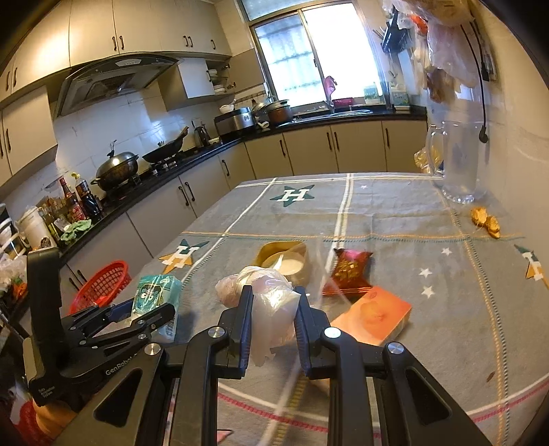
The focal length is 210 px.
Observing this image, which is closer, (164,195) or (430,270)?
(430,270)

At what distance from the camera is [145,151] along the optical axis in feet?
4.437

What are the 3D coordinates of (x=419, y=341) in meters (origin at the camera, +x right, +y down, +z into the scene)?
(0.136, 0.096, 0.139)

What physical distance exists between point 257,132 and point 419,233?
64.41 inches

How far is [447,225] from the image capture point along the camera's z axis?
0.243 meters

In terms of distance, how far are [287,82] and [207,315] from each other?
2.240 m

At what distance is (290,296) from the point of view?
104mm

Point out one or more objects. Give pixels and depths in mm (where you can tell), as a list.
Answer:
- orange box (374,315): 155 mm
- red snack wrapper (350,271): 206 mm
- gold tin (284,260): 242 mm
- knotted clear plastic bag (271,302)
- glass pitcher (459,161)

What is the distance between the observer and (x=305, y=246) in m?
0.256

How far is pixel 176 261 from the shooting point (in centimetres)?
35.9

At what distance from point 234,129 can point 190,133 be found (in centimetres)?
49.9

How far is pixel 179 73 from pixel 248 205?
5.146 feet

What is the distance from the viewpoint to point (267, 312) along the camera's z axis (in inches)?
4.09

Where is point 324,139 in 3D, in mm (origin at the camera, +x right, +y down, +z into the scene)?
(385, -693, 1353)

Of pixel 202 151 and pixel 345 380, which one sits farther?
pixel 202 151

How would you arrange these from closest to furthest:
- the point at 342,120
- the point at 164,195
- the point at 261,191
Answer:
the point at 261,191 < the point at 164,195 < the point at 342,120

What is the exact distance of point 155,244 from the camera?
0.988 meters

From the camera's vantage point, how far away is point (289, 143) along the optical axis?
1.478m
